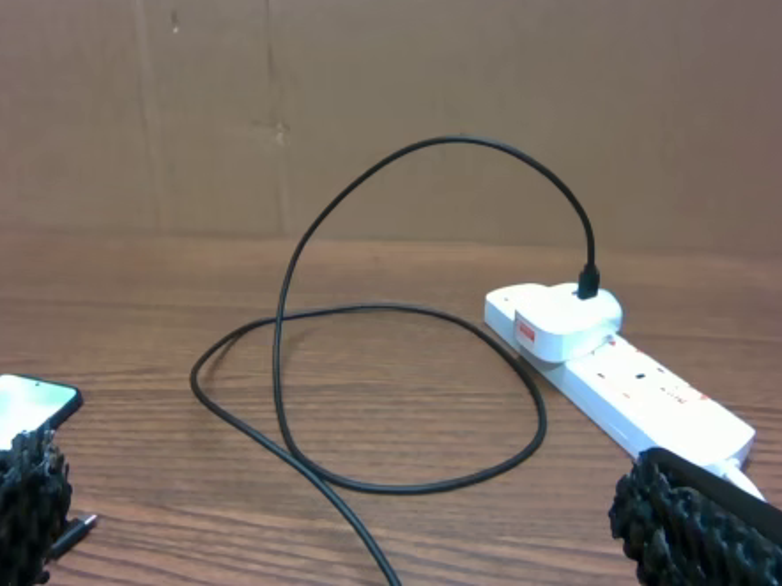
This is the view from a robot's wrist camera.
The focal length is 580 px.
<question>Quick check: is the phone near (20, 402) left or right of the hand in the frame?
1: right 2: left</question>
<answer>2</answer>
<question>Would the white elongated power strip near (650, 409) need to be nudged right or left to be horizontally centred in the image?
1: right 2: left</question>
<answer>2</answer>
